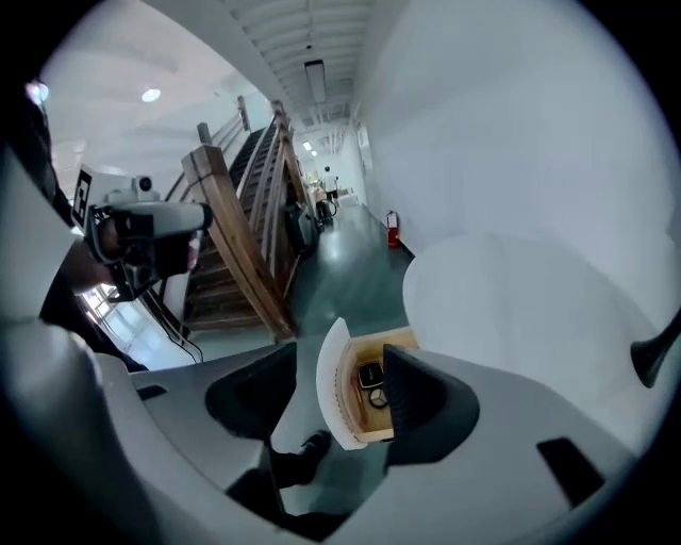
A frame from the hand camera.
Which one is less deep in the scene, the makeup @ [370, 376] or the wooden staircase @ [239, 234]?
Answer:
The makeup.
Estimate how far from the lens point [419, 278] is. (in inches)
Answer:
12.4in.
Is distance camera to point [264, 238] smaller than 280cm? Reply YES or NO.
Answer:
YES.
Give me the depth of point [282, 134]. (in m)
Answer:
1.965m.
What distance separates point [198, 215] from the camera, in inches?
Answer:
4.5in.
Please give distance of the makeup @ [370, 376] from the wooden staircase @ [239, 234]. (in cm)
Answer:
82.5cm.
